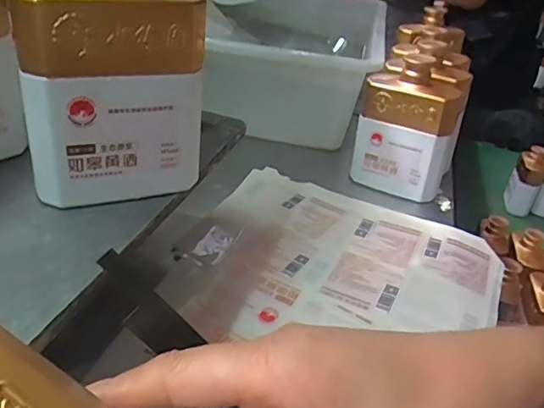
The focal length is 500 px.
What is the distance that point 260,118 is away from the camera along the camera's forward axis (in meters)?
0.726

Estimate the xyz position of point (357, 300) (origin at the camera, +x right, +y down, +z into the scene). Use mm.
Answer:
(79, 90, 465)

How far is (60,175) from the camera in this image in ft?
1.059

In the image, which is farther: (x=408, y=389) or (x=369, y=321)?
(x=369, y=321)

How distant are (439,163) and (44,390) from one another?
1.768 feet

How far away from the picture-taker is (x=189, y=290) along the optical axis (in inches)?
17.82

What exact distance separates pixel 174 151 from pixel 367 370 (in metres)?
0.233

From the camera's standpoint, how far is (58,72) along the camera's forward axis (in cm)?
29.0

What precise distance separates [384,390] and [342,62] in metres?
0.516

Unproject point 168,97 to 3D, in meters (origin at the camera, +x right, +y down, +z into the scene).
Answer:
(-0.068, -0.069, 0.326)

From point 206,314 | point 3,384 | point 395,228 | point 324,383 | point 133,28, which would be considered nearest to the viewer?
point 3,384

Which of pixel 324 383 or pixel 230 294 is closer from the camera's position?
pixel 324 383

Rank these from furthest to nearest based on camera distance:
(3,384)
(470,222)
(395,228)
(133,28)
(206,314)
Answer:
(470,222)
(395,228)
(206,314)
(133,28)
(3,384)

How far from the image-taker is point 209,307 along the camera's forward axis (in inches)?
17.30

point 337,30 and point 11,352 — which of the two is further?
point 337,30

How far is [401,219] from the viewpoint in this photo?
0.586 meters

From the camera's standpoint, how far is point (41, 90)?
0.293 meters

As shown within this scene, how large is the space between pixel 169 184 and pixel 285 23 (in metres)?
1.037

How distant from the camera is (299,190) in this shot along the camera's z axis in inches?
24.64

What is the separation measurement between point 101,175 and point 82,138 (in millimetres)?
30

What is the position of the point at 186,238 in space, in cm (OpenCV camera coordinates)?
(-8.8, 3.5, 51.5)

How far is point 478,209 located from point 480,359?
1.203 meters

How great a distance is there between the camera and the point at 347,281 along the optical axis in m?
0.490
